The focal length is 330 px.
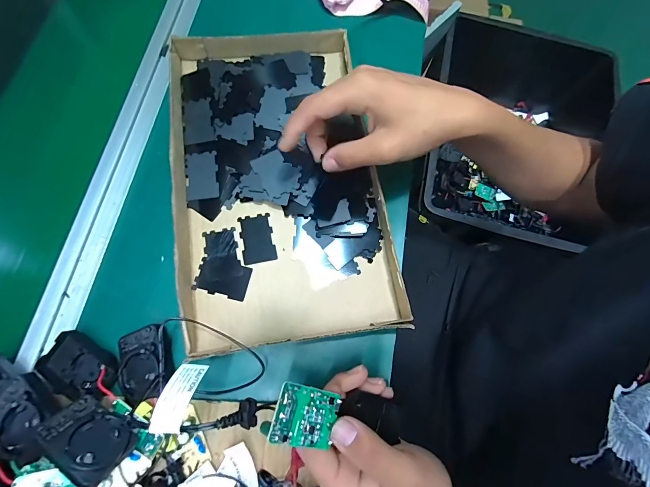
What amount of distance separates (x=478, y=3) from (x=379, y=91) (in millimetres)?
1478

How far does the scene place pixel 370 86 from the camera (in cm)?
26.0

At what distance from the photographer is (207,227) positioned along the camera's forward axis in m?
0.340

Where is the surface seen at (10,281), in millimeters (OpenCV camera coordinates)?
(-937, 112, 983)

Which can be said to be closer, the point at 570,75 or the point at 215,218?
the point at 215,218

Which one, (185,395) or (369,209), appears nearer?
(185,395)

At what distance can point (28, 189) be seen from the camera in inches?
40.43

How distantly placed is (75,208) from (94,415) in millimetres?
1116

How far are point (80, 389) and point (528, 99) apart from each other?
1186 millimetres

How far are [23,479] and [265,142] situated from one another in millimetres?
347

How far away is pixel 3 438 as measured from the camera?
0.243 meters

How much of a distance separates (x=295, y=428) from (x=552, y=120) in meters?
1.152

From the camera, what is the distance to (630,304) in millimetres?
248

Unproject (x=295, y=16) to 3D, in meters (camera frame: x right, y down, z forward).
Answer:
(-0.075, -0.582, 0.844)

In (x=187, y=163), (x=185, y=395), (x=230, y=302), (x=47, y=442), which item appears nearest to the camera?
(x=185, y=395)

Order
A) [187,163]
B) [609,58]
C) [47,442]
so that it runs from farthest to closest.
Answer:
[609,58] > [187,163] > [47,442]

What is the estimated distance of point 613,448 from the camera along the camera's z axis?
9.12 inches

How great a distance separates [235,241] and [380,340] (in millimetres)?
176

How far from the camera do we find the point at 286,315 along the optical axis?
0.321m

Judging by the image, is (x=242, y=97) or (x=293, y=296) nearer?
(x=293, y=296)

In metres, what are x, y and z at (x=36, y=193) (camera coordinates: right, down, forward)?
(-0.919, -0.158, 1.048)

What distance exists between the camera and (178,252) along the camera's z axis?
30.1 cm

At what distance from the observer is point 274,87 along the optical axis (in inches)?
14.87
